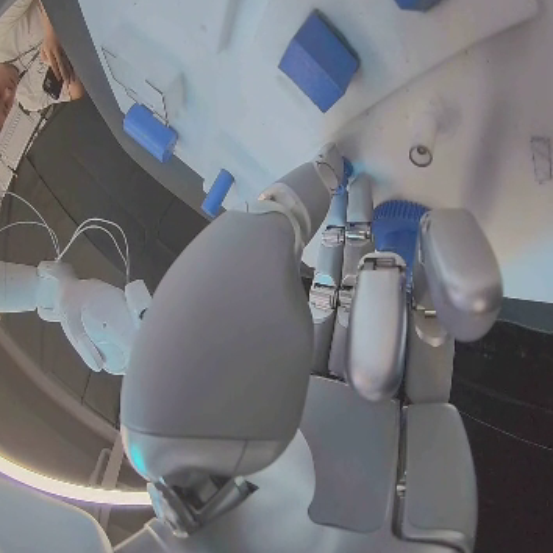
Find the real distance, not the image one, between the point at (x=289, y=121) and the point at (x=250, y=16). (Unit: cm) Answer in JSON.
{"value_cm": 5.1}
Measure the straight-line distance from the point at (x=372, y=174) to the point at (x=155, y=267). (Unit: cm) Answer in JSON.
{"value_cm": 128.7}
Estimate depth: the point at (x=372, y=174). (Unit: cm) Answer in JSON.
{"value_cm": 11.1}
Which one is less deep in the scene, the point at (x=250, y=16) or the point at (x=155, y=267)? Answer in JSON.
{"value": "point at (x=250, y=16)"}
